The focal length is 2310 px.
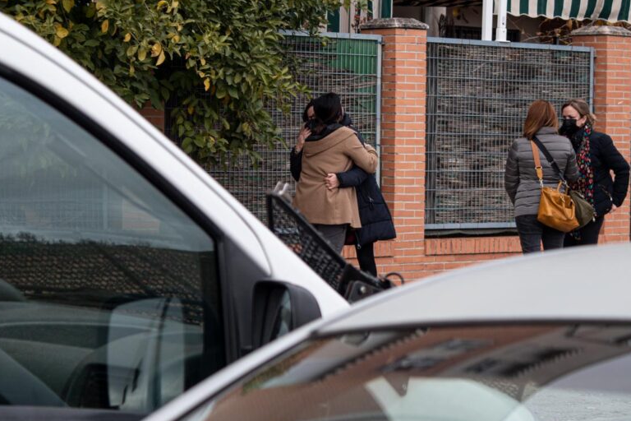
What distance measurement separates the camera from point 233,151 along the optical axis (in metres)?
18.4

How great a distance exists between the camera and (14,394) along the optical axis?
424cm

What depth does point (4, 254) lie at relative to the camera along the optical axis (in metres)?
4.36

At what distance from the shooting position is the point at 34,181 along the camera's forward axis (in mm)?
4344

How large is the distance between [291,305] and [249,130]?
1378cm

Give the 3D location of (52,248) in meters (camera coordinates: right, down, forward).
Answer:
(-0.50, 0.07, 4.40)

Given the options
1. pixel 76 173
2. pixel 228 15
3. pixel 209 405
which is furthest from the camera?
pixel 228 15

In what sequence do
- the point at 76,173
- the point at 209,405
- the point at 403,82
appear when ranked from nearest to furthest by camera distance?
the point at 209,405, the point at 76,173, the point at 403,82

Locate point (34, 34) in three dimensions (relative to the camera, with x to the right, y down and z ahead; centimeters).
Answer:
(-53, -33, 435)

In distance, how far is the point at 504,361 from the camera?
10.4 feet

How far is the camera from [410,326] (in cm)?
338

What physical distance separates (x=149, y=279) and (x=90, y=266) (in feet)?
0.43

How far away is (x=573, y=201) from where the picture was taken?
63.5 ft

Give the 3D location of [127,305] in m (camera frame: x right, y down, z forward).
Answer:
(-0.36, 0.18, 4.47)

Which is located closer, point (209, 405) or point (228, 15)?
point (209, 405)

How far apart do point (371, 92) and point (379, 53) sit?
377mm

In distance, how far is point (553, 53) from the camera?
24.2 meters

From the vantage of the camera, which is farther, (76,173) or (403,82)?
(403,82)

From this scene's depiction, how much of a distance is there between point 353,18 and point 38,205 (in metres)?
23.7

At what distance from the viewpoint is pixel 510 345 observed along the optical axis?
3153 mm

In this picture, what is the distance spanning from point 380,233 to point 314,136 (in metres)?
0.95

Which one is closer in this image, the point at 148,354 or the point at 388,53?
the point at 148,354

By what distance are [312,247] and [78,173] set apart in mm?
961
